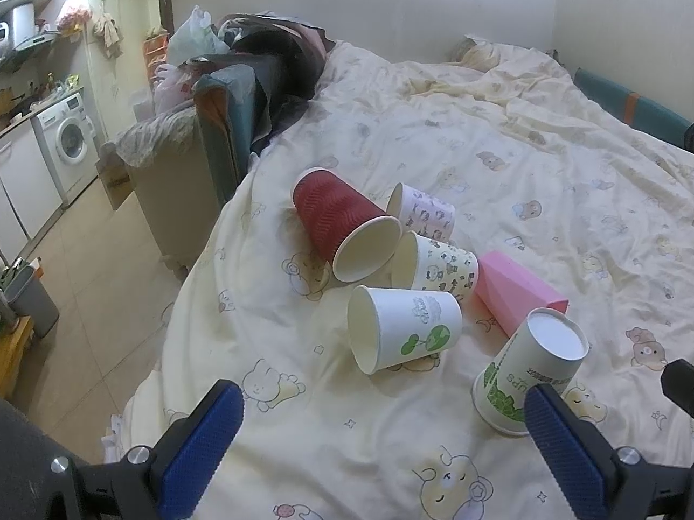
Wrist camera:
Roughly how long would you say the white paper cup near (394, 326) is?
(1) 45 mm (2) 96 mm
(2)
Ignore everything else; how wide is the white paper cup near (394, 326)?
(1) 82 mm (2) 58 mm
(2)
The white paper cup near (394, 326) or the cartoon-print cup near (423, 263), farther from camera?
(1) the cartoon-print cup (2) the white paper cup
(1)
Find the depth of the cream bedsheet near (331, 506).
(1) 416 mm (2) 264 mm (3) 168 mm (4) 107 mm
(3)
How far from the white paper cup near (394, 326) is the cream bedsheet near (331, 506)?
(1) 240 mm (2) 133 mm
(2)
